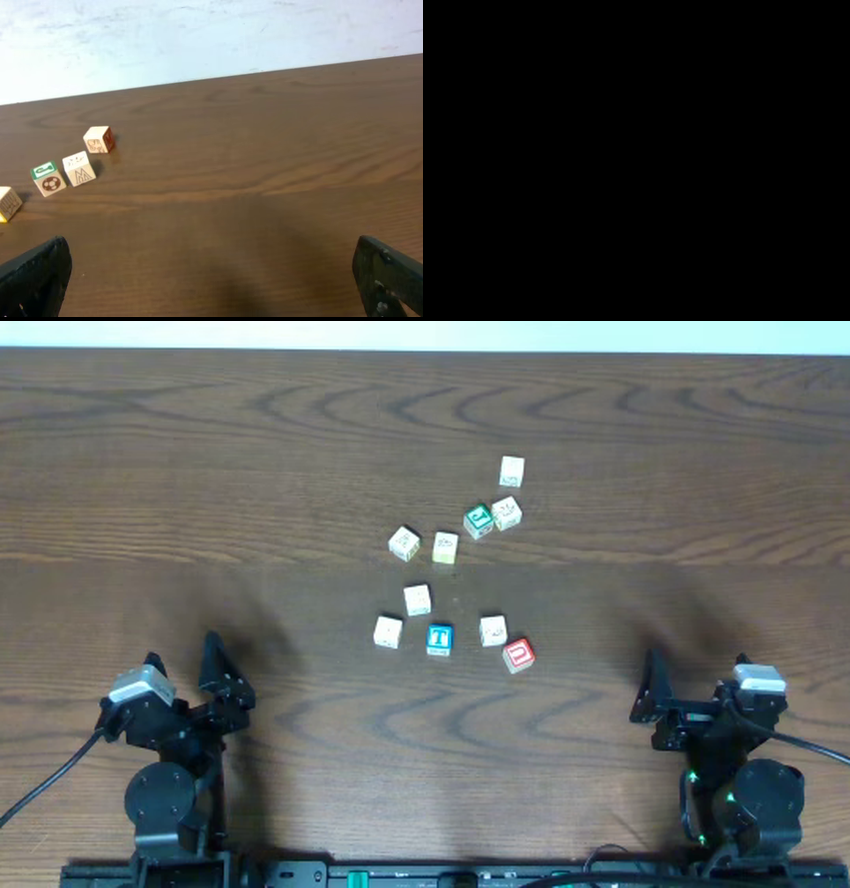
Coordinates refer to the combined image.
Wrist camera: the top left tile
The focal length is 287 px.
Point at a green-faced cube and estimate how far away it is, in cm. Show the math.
Position in the image: (47, 179)
Opposite edges: (41, 164), (54, 193)
Apparent span = √((54 − 41)² + (193 − 164)²) = 32 px
Actual span ≈ 4.0 cm
Depth = focal length × actual span / apparent span = 287 × 4.0 / 32 = 35.9 cm
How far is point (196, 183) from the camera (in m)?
0.347
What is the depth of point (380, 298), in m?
0.083
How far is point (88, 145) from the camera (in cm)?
41.3
